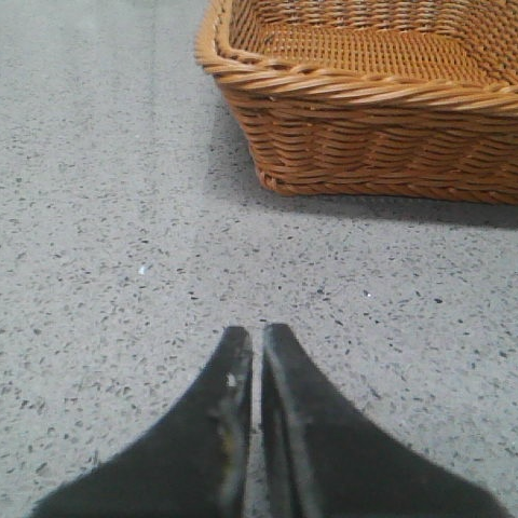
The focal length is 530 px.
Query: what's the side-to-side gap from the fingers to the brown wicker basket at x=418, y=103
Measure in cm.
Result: right 6.2 cm
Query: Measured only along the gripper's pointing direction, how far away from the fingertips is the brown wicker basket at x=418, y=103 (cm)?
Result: around 10.6 cm
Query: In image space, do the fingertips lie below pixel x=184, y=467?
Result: no
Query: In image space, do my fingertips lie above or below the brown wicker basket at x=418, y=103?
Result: below
